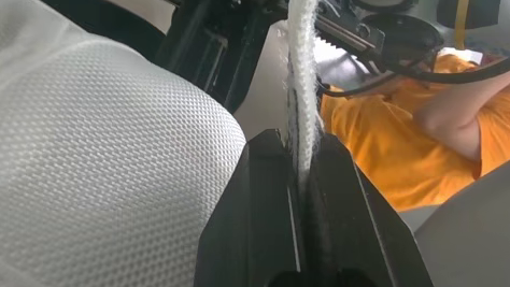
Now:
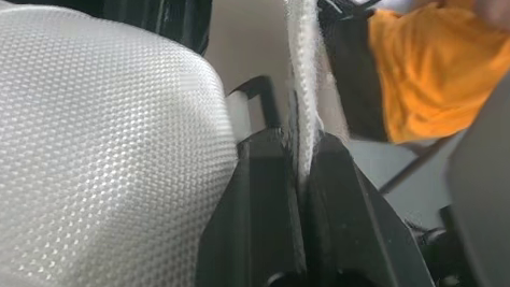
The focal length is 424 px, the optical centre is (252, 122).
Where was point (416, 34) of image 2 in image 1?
[361, 119]
